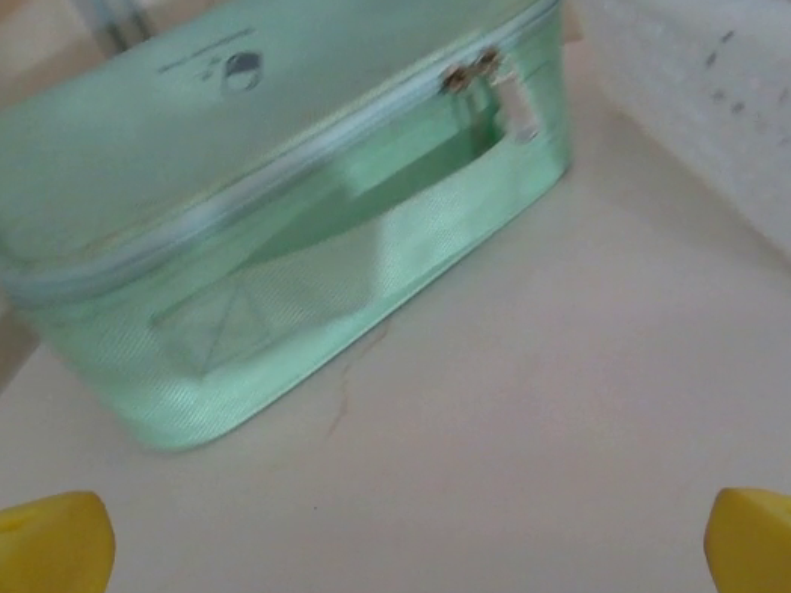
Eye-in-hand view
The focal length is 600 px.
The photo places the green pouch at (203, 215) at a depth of 0.172 metres.
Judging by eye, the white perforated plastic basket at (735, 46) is 0.155 metres from the camera.
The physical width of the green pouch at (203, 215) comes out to 0.210 metres.
